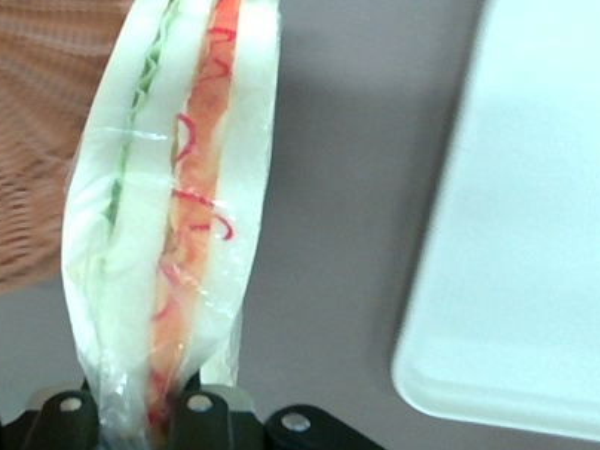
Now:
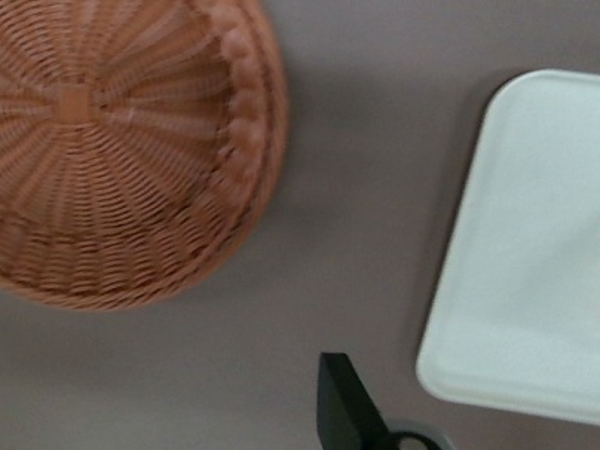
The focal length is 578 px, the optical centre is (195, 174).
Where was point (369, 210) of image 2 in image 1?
[324, 157]
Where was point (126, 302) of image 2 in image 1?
out of view
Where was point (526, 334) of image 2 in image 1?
[537, 328]
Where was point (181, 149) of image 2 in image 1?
[60, 70]
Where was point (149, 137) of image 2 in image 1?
[14, 53]
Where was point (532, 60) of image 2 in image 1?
out of view
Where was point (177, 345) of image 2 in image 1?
hidden
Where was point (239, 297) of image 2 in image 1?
hidden
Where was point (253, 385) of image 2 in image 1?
hidden
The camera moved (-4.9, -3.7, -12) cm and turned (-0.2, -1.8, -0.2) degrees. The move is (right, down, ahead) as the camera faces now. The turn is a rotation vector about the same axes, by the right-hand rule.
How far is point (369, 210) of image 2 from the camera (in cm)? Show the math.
Same point in image 1: (324, 157)
Lens distortion: small
With the camera's turn undone = (324, 157) rotated by (0.2, 1.8, 0.2) degrees = (343, 155)
Parallax in y = 155 - 210 = -55 px
Pixels from centre = 155 - 174 = -19 px
Depth = (focal length × move down - pixels from centre × move ahead) / parallax = (578 × (-3.7) - (-19) × (-12)) / (-55) = (-2138.6 - 228) / (-55) = -2366.6 / (-55) = 43.0 cm
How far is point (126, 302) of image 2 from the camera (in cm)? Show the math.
Same point in image 1: out of view, so can't triangulate
Depth by eye ≈ 41.9 cm
